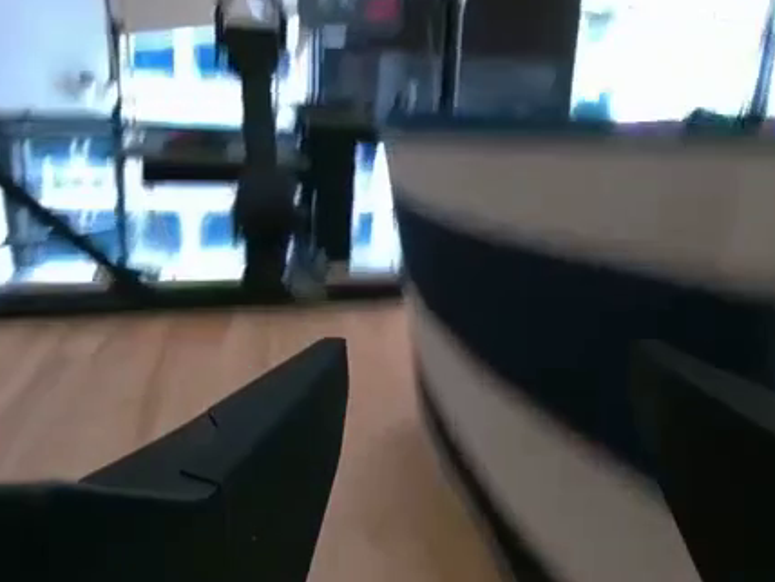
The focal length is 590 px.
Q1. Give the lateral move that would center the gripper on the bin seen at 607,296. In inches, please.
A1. right 1.5 in

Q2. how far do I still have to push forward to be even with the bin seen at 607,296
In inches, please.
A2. 2.0 in

